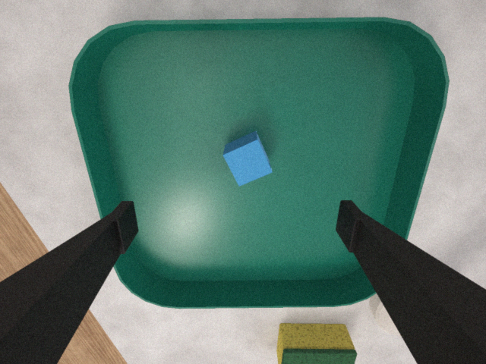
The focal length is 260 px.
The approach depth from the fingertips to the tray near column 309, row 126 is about eleven centimetres.
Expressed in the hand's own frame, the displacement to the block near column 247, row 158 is one centimetre to the right, one centimetre up and eight centimetres forward.
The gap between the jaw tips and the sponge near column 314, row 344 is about twenty-seven centimetres.
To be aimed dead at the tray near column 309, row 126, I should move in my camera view up.
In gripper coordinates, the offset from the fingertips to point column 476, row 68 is twenty centimetres to the right, eight centimetres up and eleven centimetres forward.
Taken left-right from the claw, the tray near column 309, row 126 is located seven centimetres to the right.
